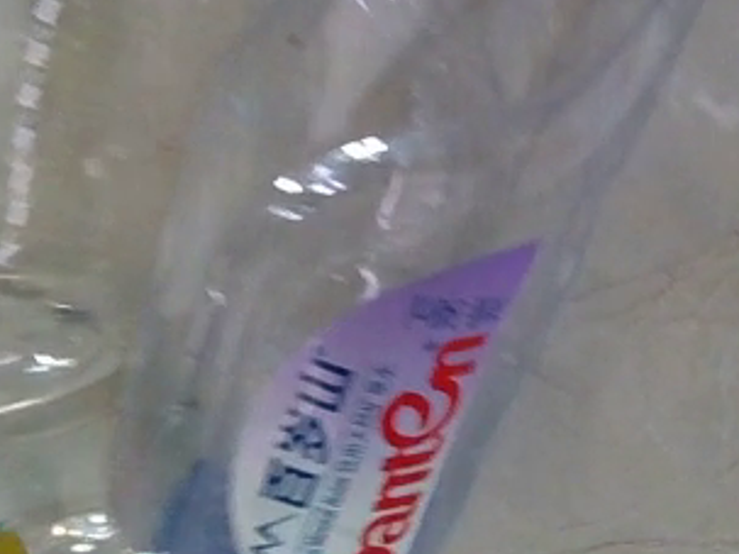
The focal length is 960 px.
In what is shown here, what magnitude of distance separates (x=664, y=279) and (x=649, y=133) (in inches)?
0.88

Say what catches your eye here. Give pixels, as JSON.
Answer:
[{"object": "purple-labelled clear bottle", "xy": [459, 113]}]

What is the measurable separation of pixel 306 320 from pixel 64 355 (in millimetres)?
86

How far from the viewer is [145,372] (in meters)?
0.145

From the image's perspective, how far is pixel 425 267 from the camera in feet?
0.357

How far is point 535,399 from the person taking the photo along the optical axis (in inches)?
6.32

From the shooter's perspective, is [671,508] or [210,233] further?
[671,508]

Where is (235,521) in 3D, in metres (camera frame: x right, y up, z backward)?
(-0.017, -0.031, -0.130)

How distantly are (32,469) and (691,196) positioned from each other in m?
0.129

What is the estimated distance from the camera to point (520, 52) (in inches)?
5.77

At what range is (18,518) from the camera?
187 mm

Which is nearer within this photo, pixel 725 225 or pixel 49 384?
pixel 725 225

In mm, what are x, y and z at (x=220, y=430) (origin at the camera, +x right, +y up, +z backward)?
(-19, -19, -127)

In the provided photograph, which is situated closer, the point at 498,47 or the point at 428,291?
the point at 428,291

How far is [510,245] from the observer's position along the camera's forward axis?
4.26 inches

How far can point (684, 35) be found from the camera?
130 mm

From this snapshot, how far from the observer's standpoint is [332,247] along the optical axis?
112 millimetres

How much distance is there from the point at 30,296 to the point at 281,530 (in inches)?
3.27
